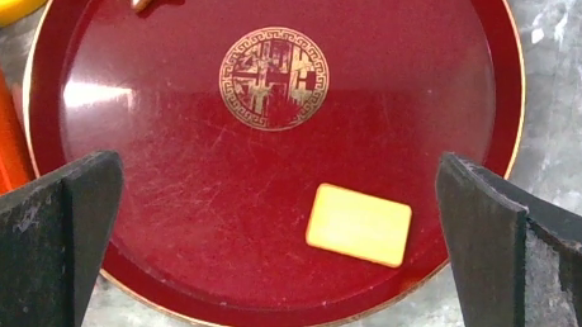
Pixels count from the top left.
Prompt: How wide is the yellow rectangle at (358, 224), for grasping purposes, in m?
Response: 0.035 meters

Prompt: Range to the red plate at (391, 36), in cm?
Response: 35.9 centimeters

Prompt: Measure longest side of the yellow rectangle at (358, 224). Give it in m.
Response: 0.055 meters

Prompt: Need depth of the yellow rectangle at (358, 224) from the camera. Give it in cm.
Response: 31.4 centimeters

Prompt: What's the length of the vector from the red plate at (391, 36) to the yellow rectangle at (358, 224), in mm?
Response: 124 millimeters

